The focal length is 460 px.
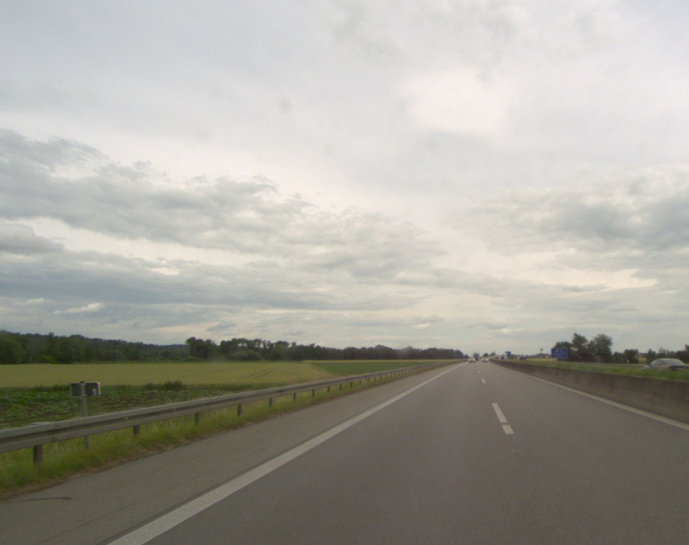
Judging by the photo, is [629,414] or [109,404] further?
[109,404]

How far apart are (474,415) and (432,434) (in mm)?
3272

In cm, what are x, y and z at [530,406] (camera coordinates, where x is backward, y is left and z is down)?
(-1309, -582, 412)

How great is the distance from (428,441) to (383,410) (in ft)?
19.8

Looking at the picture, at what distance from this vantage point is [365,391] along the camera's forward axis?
76.0 ft

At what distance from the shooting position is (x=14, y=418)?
3209 cm

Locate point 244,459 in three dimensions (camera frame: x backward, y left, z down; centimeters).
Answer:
(-811, 169, 324)

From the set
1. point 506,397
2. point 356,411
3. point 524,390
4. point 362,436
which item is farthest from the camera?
point 524,390

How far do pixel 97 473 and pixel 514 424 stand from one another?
313 inches

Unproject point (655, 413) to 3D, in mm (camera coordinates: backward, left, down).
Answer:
(-9531, -7674, 3347)

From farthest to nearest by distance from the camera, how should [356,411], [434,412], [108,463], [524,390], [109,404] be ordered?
[109,404] > [524,390] > [356,411] > [434,412] > [108,463]

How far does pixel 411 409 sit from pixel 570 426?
5.90 metres

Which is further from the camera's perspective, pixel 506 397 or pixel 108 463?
pixel 506 397

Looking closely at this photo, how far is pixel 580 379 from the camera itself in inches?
717

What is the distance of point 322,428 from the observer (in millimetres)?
11132

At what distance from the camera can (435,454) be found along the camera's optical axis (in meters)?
7.25

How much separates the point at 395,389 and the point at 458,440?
15176 mm

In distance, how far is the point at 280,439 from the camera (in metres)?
9.93

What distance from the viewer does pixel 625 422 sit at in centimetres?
913

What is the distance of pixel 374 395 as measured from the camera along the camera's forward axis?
20.5 meters

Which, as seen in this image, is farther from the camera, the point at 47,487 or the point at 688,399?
the point at 688,399

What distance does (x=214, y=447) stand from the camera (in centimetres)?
969

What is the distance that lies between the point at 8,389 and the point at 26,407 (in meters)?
23.8
